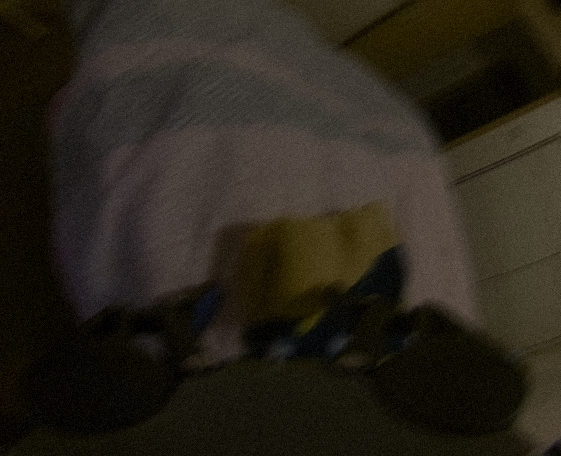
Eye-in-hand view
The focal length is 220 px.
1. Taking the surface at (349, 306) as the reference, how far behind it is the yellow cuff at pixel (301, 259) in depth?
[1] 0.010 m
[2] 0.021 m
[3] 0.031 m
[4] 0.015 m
[3] 0.031 m
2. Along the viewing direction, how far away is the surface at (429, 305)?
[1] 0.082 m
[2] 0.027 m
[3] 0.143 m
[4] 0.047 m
[1] 0.082 m
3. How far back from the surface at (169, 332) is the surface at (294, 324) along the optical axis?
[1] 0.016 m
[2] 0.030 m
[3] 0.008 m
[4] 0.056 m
[4] 0.056 m
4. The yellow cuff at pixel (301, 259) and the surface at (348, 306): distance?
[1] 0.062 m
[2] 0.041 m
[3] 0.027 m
[2] 0.041 m
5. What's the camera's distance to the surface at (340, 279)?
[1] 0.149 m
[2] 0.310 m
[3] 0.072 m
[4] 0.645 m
[1] 0.149 m
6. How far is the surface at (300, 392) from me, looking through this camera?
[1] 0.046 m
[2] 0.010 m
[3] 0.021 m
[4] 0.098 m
[1] 0.046 m
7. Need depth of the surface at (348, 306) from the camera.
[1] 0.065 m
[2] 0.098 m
[2] 0.098 m
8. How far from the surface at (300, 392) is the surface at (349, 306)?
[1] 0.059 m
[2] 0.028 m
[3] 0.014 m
[1] 0.059 m
